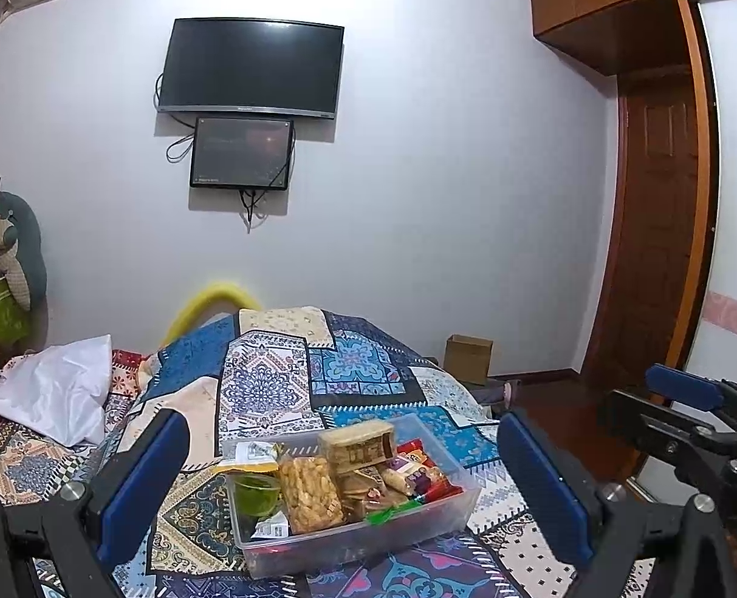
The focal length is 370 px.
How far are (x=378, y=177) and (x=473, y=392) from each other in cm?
100.2

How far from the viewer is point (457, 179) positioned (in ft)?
5.403

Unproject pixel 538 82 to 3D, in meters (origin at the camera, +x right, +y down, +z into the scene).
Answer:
(0.933, -1.165, 1.624)

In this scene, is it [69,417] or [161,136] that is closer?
[69,417]

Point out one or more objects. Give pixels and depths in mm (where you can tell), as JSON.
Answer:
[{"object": "white pillow", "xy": [53, 387], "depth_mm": 679}, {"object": "TV", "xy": [250, 68], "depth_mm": 1214}, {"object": "tan cracker pack", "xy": [359, 448], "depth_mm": 361}, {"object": "clear plastic box", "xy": [363, 545]}, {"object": "green cup", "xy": [256, 493], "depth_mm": 323}]

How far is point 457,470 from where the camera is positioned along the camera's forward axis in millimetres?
382

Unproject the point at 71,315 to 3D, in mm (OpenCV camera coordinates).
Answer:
(-1352, 69, 1314)

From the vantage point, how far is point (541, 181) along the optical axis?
1772mm

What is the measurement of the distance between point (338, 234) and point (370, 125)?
0.498 metres

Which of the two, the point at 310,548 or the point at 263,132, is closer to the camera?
the point at 310,548

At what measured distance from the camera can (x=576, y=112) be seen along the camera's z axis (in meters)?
1.732

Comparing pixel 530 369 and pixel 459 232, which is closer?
pixel 459 232

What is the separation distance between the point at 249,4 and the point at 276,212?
3.219 feet

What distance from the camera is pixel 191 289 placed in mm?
1462

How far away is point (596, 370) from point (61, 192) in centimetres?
300.7

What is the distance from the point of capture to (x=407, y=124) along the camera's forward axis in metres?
1.518

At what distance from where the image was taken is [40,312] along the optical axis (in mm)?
1239

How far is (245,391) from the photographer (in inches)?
24.82
